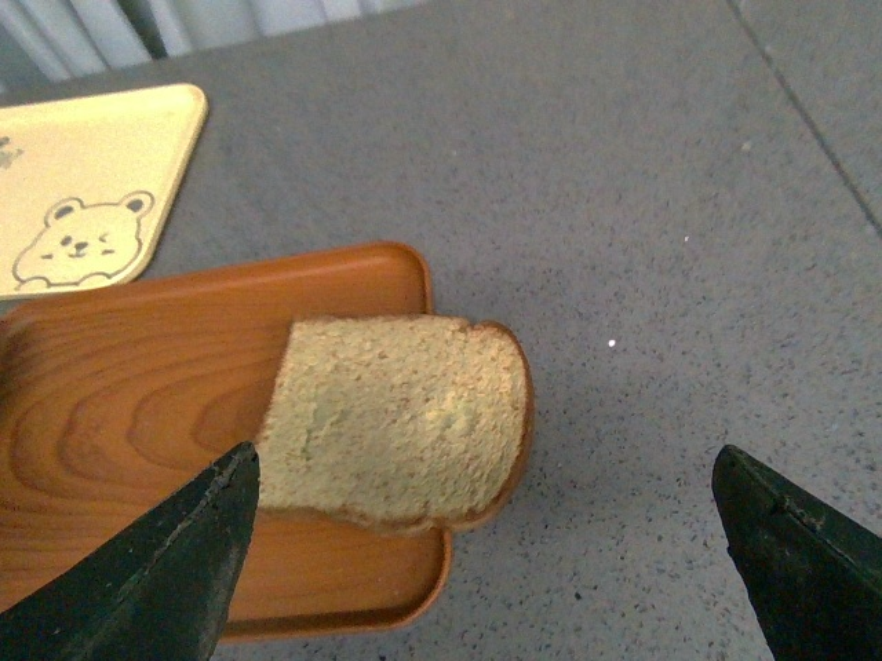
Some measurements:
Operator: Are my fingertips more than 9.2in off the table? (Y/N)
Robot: N.
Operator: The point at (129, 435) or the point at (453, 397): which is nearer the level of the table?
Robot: The point at (129, 435).
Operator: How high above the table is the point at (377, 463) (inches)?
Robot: 1.1in.
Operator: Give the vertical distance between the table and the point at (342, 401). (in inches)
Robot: 1.1in.
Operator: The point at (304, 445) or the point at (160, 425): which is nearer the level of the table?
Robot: The point at (160, 425).
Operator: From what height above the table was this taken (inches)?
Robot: 10.7in.
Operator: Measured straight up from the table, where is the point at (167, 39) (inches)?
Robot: 0.6in.
